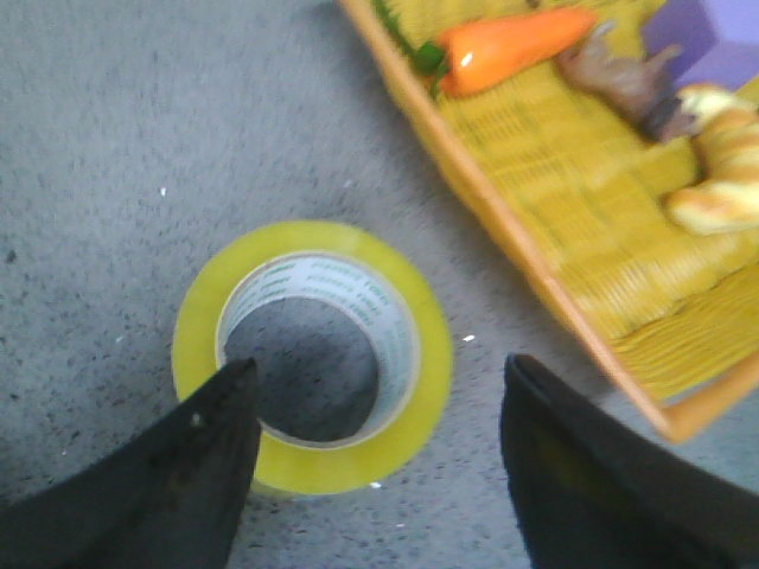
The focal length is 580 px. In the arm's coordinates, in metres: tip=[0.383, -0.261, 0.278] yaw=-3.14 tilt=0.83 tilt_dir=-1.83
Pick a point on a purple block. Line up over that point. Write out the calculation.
Purple block: pixel (715, 32)
Where the gripper would land: (286, 472)
Gap right in the image ~ 0.249 m
Gap up in the image ~ 0.277 m
Image right, in the arm's axes = (cos(yaw), sin(yaw)) = (cos(-3.14), sin(-3.14)) = (-1.000, -0.002)
Image up, in the arm's axes = (-sin(yaw), cos(yaw)) = (0.002, -1.000)
Move = gap right * image right + gap up * image up = 0.249 * (-1.000, -0.002) + 0.277 * (0.002, -1.000) = (-0.248, -0.277) m
Goal = tip + move = (0.383, -0.261) + (-0.248, -0.277) = (0.135, -0.538) m
Distance to move = sqrt((-0.248)**2 + (-0.277)**2) = 0.372 m
Already lined up (within 0.02 m)? 0.372 >= 0.02, so no
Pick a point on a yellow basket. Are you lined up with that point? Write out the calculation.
Yellow basket: pixel (560, 180)
Where the gripper would land: (286, 472)
Gap right in the image ~ 0.156 m
Gap up in the image ~ 0.175 m
Image right, in the arm's axes = (cos(yaw), sin(yaw)) = (cos(-3.14), sin(-3.14)) = (-1.000, -0.002)
Image up, in the arm's axes = (-sin(yaw), cos(yaw)) = (0.002, -1.000)
Move = gap right * image right + gap up * image up = 0.156 * (-1.000, -0.002) + 0.175 * (0.002, -1.000) = (-0.156, -0.175) m
Goal = tip + move = (0.383, -0.261) + (-0.156, -0.175) = (0.227, -0.436) m
Distance to move = sqrt((-0.156)**2 + (-0.175)**2) = 0.234 m
Lined up (within 0.02 m)? 0.234 >= 0.02, so no
